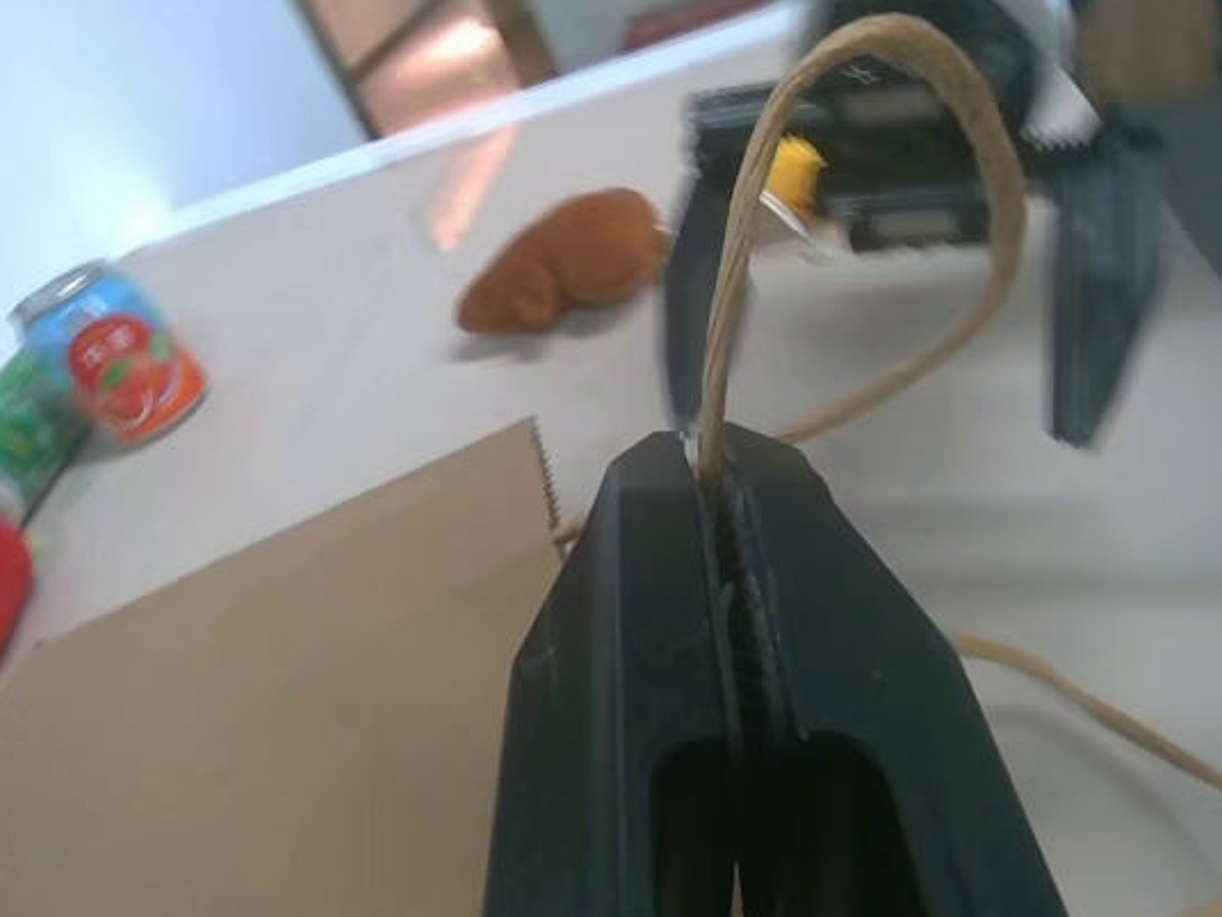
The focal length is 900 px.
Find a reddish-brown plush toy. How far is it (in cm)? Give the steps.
Location: (593, 252)
Edges: (539, 220), (571, 308)
Apparent span = sqrt((571 - 539)^2 + (308 - 220)^2) = 94 px
Actual span ≈ 4.6 cm
Depth = focal length * actual span / apparent span = 900 * 4.6 / 94 = 44.0 cm
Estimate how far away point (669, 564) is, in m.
0.068
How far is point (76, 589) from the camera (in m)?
0.410
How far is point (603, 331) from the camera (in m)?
0.416
